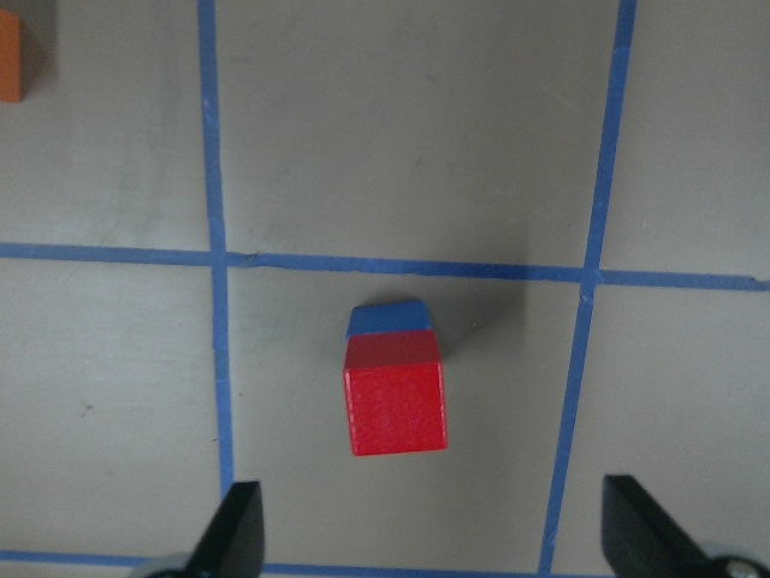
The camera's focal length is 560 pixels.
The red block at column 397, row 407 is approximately 48 millimetres in width.
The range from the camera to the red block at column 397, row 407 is 276 millimetres.
